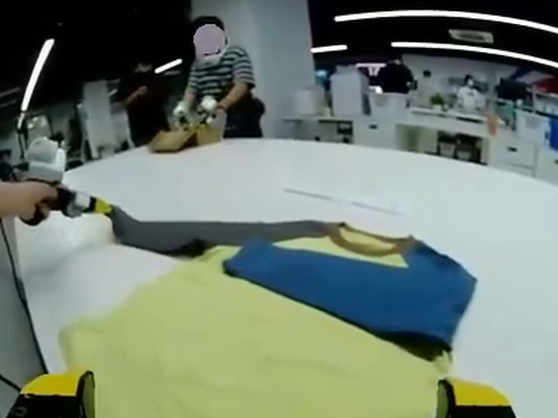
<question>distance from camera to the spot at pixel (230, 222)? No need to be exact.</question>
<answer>0.54 m</answer>
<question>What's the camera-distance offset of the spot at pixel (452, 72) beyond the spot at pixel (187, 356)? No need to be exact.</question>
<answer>4.51 m</answer>
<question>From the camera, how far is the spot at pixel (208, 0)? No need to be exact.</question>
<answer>2.89 m</answer>
